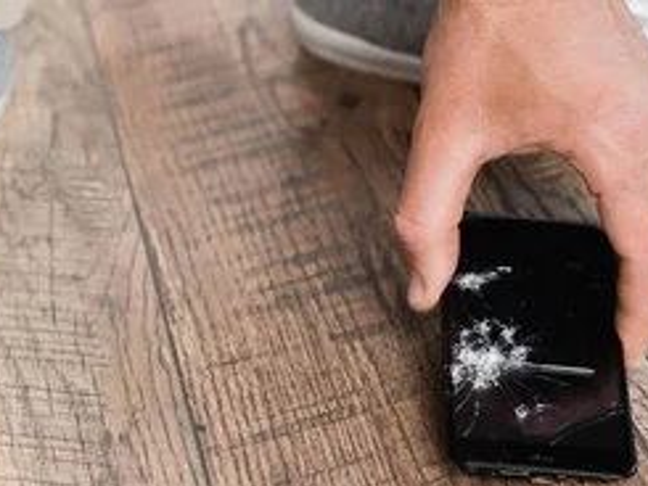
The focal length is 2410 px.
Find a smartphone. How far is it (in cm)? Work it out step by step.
Pixel: (535, 352)
Opposite edges: (519, 220), (551, 476)
Size in pixels = √((551 − 519)² + (476 − 220)²) = 258 px
Actual size ≈ 11.6 cm
Depth = focal length × actual size ÷ size in pixels = 2410 × 11.6 ÷ 258 = 108.4 cm
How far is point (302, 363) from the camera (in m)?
1.117
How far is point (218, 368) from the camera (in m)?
1.113
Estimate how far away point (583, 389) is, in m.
1.060
